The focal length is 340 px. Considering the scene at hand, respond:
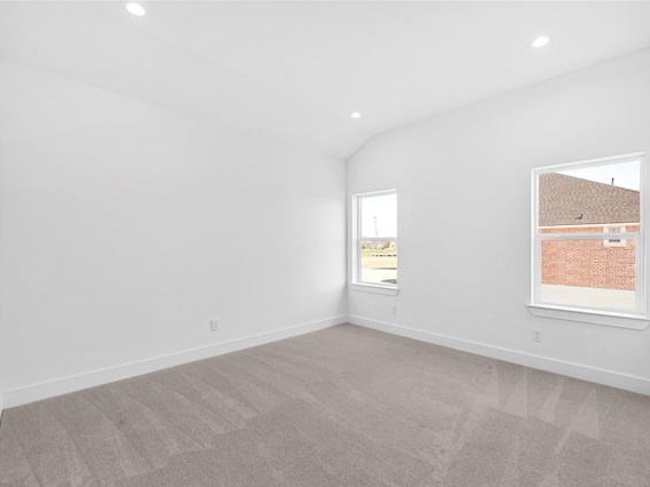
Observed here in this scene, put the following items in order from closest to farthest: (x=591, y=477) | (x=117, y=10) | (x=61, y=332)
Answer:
(x=591, y=477)
(x=117, y=10)
(x=61, y=332)

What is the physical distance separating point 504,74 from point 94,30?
345 cm

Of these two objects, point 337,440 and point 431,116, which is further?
point 431,116

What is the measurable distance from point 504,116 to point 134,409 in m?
4.33

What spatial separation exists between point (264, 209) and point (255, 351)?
1.74 m

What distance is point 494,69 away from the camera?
3.01 m

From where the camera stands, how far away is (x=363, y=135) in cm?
481

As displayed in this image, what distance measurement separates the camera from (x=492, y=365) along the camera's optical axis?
3.35 metres

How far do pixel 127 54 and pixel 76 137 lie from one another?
85 centimetres

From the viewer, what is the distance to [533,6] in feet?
7.26

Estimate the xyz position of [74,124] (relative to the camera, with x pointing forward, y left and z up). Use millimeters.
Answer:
(3010, 2154, 1034)

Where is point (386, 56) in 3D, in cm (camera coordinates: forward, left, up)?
(286, -53, 161)

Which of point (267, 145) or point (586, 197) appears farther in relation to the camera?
point (267, 145)

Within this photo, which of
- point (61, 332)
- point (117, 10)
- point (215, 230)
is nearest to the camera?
point (117, 10)

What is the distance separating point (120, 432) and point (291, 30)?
3087 mm

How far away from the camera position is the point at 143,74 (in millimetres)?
3065

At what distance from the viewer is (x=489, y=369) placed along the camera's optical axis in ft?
10.6

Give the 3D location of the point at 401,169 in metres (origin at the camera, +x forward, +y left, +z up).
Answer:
(4.50, -1.04, 1.00)

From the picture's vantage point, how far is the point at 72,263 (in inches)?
118

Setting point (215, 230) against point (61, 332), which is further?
point (215, 230)

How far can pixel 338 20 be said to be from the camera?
2.41m

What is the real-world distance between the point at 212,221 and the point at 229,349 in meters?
1.50

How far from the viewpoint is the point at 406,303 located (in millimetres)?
4442
